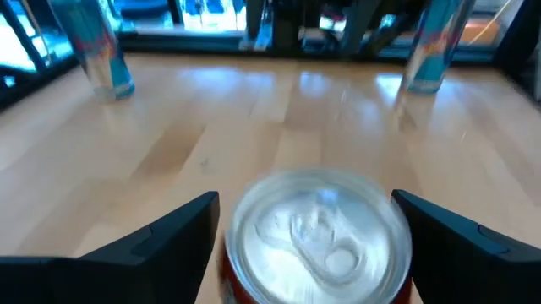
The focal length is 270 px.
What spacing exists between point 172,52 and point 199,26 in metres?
0.10

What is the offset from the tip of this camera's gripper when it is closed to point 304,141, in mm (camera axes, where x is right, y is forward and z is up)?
(26, 202, 35)

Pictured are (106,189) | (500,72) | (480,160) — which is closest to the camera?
(106,189)

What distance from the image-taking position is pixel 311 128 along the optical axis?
329mm

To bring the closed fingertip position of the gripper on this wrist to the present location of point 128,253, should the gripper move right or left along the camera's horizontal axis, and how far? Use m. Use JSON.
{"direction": "left", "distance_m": 0.042}

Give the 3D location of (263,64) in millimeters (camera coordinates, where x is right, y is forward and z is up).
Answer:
(-17, 473, 157)

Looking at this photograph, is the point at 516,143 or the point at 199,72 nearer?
the point at 516,143

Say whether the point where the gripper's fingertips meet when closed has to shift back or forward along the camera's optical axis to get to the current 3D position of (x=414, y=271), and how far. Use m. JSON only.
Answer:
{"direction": "back", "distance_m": 0.024}

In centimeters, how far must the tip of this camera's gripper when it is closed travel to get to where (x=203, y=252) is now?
4.1

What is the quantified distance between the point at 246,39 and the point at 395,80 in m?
0.27

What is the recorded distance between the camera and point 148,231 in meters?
0.07

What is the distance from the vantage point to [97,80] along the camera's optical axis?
36.7 centimetres

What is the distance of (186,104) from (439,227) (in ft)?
1.17

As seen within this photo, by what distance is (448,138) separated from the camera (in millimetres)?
312

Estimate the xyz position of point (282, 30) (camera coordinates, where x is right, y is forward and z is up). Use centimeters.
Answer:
(1.6, 46.2, 21.1)

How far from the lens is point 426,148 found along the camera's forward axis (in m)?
0.30

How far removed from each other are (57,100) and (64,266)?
1.524 ft

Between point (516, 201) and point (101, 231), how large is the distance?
1.191ft

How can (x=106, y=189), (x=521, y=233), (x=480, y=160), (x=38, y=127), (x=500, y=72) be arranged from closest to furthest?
(x=521, y=233) → (x=106, y=189) → (x=480, y=160) → (x=38, y=127) → (x=500, y=72)

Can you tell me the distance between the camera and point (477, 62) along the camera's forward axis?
447 millimetres

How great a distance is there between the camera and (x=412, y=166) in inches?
10.96

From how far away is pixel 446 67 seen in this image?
0.36 m

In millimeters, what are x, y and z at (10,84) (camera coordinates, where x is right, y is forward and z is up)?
(-380, 392, 103)

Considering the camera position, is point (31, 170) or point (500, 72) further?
point (500, 72)

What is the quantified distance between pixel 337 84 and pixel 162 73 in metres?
0.29

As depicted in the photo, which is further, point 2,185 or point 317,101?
point 317,101

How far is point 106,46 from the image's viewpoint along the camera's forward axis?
0.35 metres
